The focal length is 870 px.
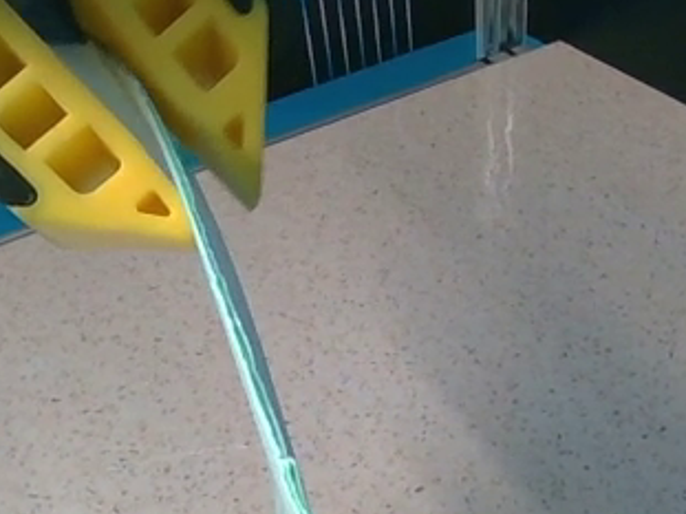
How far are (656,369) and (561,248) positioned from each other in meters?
0.130

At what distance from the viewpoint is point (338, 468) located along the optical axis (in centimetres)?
48.2

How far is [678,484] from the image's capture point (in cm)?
45.0

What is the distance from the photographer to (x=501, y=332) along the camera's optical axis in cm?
55.8

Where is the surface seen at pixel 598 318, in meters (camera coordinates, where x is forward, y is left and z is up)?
(0.557, -0.164, -0.040)

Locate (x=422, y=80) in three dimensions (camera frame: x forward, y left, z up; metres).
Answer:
(0.894, -0.079, 0.174)

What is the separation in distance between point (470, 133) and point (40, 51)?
0.631 m

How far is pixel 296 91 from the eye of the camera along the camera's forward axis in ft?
2.892

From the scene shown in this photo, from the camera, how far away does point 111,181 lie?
16.2 cm

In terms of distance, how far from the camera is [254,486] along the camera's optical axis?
478 mm

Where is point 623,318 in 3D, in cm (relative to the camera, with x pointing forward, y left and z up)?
(55.5, -17.9, -4.0)

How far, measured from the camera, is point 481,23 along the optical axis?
3.060ft

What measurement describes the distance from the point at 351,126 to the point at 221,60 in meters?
0.623

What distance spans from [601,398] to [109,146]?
407 millimetres

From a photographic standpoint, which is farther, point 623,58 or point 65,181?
point 623,58

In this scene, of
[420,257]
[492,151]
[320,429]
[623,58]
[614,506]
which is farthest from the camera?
[623,58]

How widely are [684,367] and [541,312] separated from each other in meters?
0.096

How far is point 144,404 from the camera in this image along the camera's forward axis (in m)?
0.539

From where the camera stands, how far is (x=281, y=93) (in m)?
0.875

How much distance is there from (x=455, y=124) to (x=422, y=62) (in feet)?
0.545

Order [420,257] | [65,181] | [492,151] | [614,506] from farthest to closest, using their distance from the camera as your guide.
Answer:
1. [492,151]
2. [420,257]
3. [614,506]
4. [65,181]

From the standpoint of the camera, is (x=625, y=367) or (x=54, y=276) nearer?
(x=625, y=367)

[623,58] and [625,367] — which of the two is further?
[623,58]
